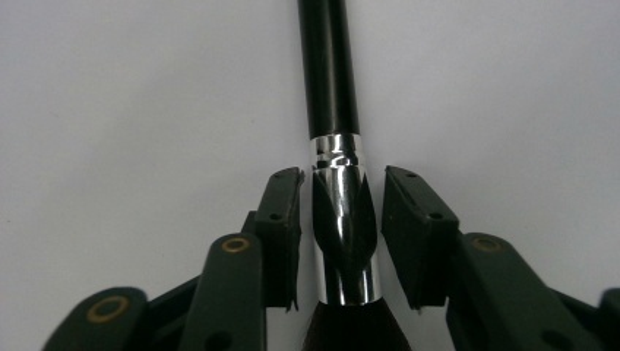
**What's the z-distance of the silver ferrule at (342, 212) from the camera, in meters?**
0.085 meters

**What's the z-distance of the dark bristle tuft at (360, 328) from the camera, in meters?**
0.081 meters

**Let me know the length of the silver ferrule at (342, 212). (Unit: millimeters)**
45 millimeters

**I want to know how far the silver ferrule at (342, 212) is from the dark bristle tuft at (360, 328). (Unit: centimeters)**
3.0 centimeters

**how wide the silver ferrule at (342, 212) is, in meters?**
0.016 meters

